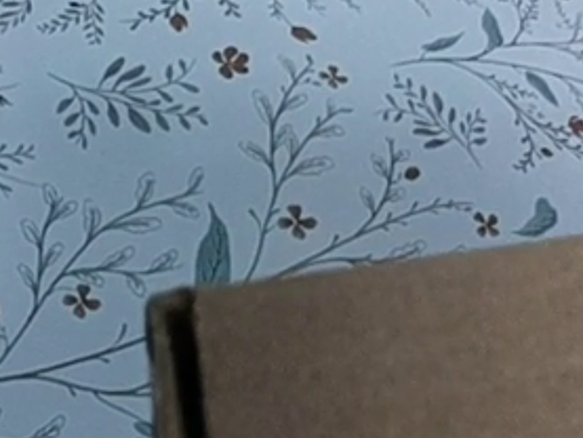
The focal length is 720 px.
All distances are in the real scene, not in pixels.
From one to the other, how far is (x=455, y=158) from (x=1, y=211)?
0.190 meters

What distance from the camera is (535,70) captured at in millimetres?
350

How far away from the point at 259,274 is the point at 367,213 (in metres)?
0.053

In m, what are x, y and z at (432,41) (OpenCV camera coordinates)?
(0.070, -0.087, 0.341)

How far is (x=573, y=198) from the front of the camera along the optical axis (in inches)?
12.50

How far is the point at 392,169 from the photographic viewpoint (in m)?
0.299

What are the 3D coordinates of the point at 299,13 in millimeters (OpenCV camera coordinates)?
(5, -96, 328)

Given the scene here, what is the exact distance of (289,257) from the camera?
26.9cm

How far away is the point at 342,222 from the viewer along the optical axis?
0.282 meters

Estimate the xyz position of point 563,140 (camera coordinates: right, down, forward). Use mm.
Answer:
(133, -38, 333)

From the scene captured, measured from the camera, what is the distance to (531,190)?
0.313m

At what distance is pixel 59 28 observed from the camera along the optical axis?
293 millimetres

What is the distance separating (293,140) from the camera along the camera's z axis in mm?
295

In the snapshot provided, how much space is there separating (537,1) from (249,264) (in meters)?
0.237

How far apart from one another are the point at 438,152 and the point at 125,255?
0.143 m

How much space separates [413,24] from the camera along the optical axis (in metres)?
0.344

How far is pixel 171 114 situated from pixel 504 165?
149 millimetres

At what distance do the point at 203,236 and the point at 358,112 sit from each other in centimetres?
9.3
